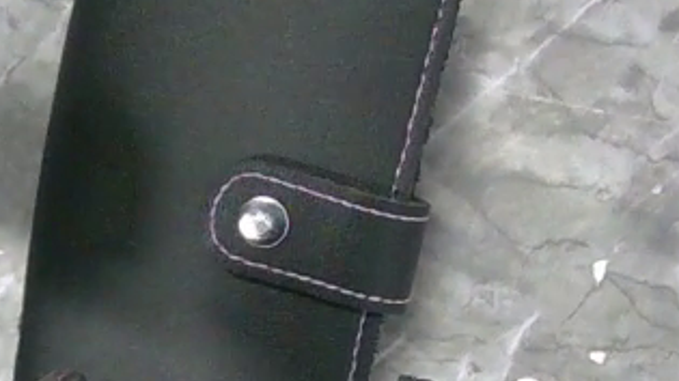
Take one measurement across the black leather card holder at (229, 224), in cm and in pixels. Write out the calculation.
Actual span ≈ 7.8 cm
Edge pixels: (43, 163), (420, 236)
Span in the image = √((420 − 43)² + (236 − 163)²) = 384 px
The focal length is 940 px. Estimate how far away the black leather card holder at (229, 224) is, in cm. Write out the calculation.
Depth = focal length × actual span / span in the image = 940 × 7.8 / 384 = 19.1 cm
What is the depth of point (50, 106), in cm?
20.8
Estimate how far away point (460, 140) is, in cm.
18.8
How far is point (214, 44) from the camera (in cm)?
17.9
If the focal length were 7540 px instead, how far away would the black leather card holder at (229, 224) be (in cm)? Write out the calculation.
Depth = focal length × actual span / span in the image = 7540 × 7.8 / 384 = 153.2 cm
